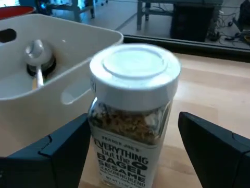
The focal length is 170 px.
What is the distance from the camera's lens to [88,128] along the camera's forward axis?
98 millimetres

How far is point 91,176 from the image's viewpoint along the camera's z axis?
14.6 centimetres

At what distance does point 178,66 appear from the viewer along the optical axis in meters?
0.078

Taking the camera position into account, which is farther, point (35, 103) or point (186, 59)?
point (186, 59)

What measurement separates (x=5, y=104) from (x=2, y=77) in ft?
0.617

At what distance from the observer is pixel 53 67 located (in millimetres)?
263

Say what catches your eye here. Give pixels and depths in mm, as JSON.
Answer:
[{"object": "seasoning jar", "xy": [134, 113], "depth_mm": 78}]

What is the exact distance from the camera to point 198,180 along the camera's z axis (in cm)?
14.2

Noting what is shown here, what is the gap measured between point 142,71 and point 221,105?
181 mm

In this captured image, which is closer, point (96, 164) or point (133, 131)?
point (133, 131)

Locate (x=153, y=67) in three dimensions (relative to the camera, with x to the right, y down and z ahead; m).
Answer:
(0.013, -0.012, 0.077)

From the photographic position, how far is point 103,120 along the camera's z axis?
85 millimetres

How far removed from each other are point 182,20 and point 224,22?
2.870 feet

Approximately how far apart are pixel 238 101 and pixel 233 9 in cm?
333.8

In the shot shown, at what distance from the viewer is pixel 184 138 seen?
10.9cm

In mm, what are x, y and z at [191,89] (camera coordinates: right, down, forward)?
(95, -7, 241)

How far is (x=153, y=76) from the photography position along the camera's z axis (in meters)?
0.072

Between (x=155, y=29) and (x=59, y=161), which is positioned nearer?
(x=59, y=161)
